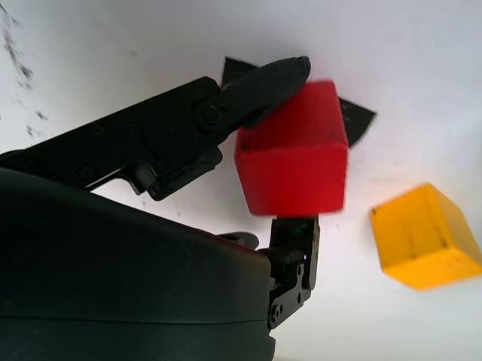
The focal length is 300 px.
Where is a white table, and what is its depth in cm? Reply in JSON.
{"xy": [422, 61], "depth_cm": 13.6}
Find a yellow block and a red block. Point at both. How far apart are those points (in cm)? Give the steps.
Yellow block: pixel (425, 237), depth ≈ 17.7 cm
Red block: pixel (293, 159), depth ≈ 11.7 cm
Difference across the image ≈ 9.9 cm
Depth difference = 17.7 − 11.7 = 6.0 cm
Total distance = √(difference across the image² + depth difference²) = √(9.9² + 6.0²) = 11.6 cm
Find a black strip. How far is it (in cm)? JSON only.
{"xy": [354, 113], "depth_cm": 16.0}
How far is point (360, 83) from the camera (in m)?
0.15
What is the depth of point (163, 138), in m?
0.08
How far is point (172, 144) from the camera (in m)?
0.08
